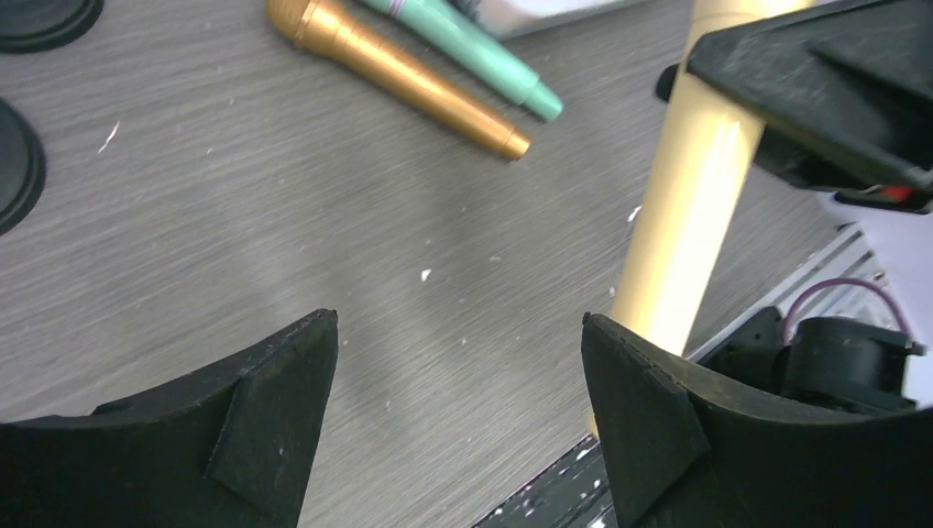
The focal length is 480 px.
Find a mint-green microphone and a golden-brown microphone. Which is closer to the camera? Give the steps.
Mint-green microphone: pixel (441, 24), depth ~ 39.7 cm
Golden-brown microphone: pixel (316, 22), depth ~ 34.8 cm
Comparison: 34.8 < 39.7
Closer to the camera: golden-brown microphone
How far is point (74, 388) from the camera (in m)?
0.291
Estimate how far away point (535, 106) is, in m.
0.436
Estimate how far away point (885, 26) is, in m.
0.144
